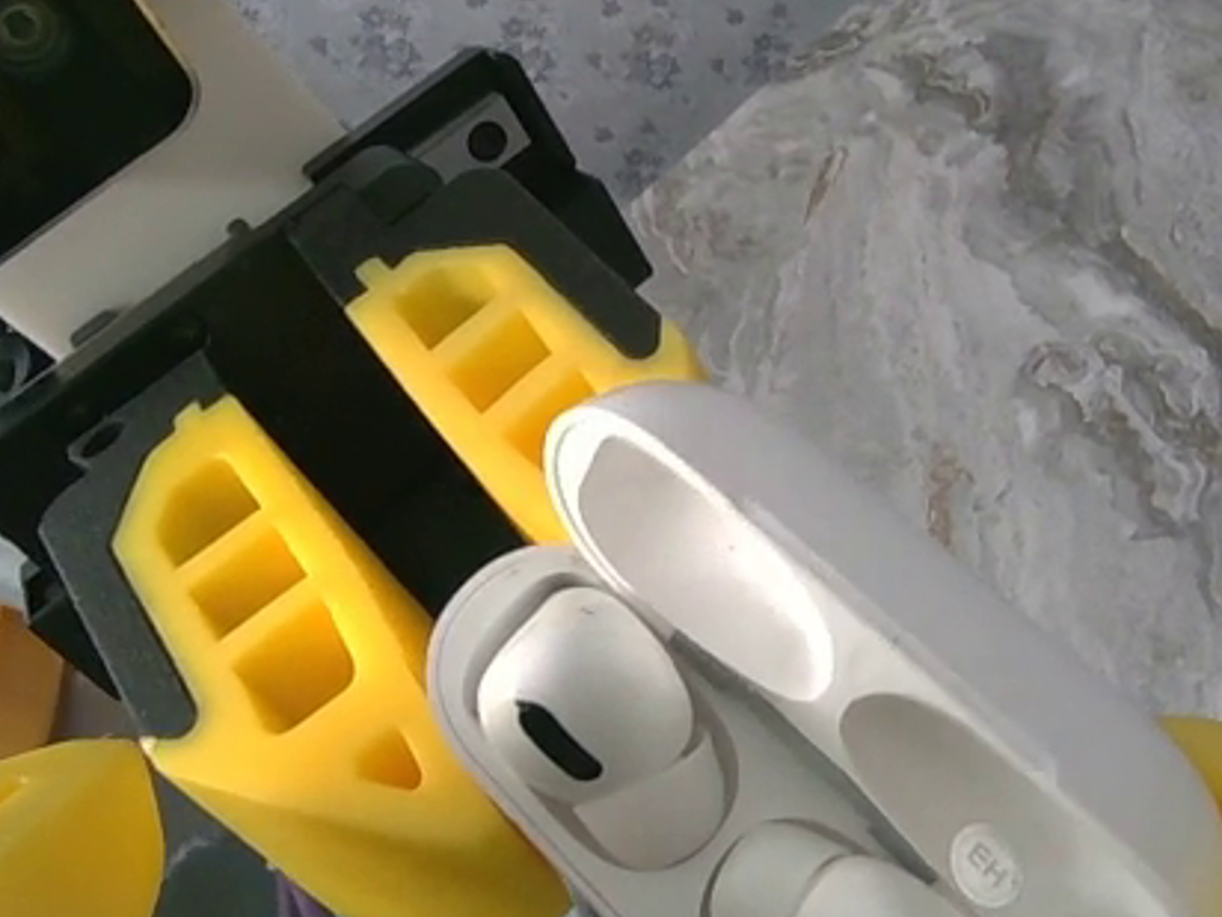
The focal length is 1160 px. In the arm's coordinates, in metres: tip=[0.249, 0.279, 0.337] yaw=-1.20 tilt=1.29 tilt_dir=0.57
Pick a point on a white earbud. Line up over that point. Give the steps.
White earbud: pixel (588, 713)
Spot straight below the gripper: (633, 784)
Offset right in the image ≈ 0.004 m
Offset up in the image ≈ 0.001 m
Image right, in the arm's axes = (cos(yaw), sin(yaw)) = (cos(-1.20), sin(-1.20)) = (0.362, -0.932)
Image up, in the arm's axes = (-sin(yaw), cos(yaw)) = (0.932, 0.362)
Move = offset right × image right + offset up × image up = 0.004 × (0.362, -0.932) + 0.001 × (0.932, 0.362) = (0.002, -0.003) m
Goal = tip + move = (0.249, 0.279) + (0.002, -0.003) = (0.251, 0.276) m
Distance to move = √(0.002² + (-0.003)²) = 0.004 m
Lined up already (within 0.02 m)? 0.004 < 0.02, so yes
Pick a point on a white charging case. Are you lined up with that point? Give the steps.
White charging case: pixel (831, 633)
Spot straight below the gripper: (633, 784)
Offset right in the image ≈ 0.024 m
Offset up in the image ≈ 0.000 m
Image right, in the arm's axes = (cos(yaw), sin(yaw)) = (cos(-1.20), sin(-1.20)) = (0.362, -0.932)
Image up, in the arm's axes = (-sin(yaw), cos(yaw)) = (0.932, 0.362)
Move = offset right × image right + offset up × image up = 0.024 × (0.362, -0.932) + 0.000 × (0.932, 0.362) = (0.009, -0.022) m
Goal = tip + move = (0.249, 0.279) + (0.009, -0.022) = (0.258, 0.257) m
Distance to move = √(0.009² + (-0.022)²) = 0.024 m
Lined up (within 0.02 m)? 0.024 ≥ 0.02, so no
